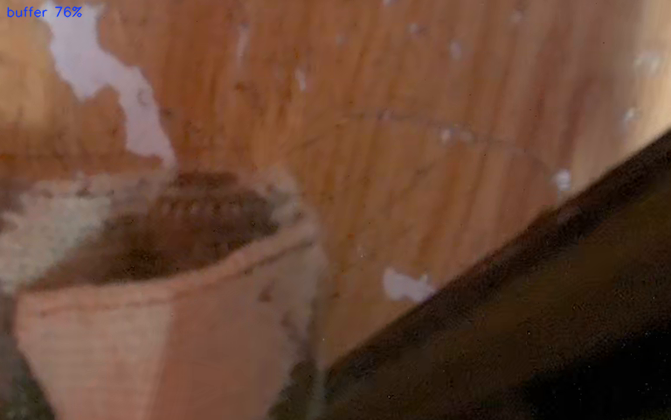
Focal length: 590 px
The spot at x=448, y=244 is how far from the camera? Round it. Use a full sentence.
From the lens, the spot at x=448, y=244 is about 0.10 m away.
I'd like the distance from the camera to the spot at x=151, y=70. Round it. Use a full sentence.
Seen from the camera, the spot at x=151, y=70 lies at a depth of 0.07 m.
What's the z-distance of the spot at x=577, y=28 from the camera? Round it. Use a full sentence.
The range from the camera to the spot at x=577, y=28 is 0.11 m.
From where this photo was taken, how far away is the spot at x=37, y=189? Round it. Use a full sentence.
From the lens, the spot at x=37, y=189 is about 0.07 m away.
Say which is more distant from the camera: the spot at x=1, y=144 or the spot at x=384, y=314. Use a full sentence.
For the spot at x=1, y=144 versus the spot at x=384, y=314, the deeper object is the spot at x=384, y=314.
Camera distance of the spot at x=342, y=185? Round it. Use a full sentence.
From the lens, the spot at x=342, y=185 is about 0.09 m away.
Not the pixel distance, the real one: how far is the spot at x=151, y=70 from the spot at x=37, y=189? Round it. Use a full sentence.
The distance separating the spot at x=151, y=70 and the spot at x=37, y=189 is roughly 0.02 m.
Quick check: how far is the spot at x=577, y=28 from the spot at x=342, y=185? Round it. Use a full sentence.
Measured point to point, the spot at x=577, y=28 and the spot at x=342, y=185 are 0.05 m apart.
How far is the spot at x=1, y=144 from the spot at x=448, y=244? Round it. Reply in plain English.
Straight-line distance, the spot at x=1, y=144 to the spot at x=448, y=244: 0.07 m.
